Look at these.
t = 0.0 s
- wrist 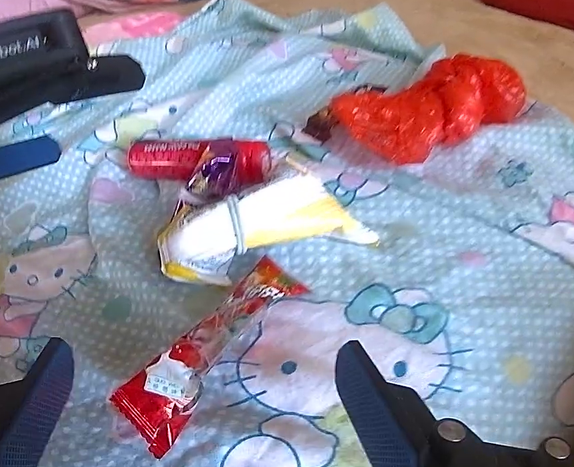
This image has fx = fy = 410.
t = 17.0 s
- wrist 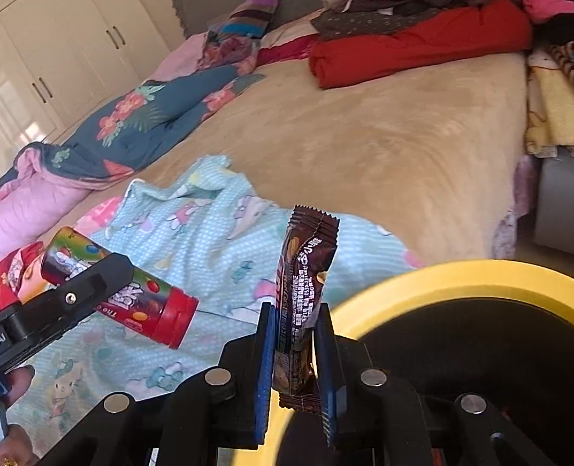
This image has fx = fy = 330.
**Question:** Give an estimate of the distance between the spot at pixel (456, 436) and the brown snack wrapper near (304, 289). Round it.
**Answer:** Around 0.07m

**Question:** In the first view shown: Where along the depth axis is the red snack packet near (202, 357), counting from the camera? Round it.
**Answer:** Around 0.15m

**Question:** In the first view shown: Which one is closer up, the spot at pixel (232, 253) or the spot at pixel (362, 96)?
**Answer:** The spot at pixel (232, 253)

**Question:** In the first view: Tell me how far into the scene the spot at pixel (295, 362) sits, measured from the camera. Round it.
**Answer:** Around 0.17m

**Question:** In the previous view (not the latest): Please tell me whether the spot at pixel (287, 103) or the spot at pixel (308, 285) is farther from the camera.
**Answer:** The spot at pixel (287, 103)

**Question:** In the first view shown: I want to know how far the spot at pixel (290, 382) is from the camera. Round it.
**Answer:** Around 0.16m

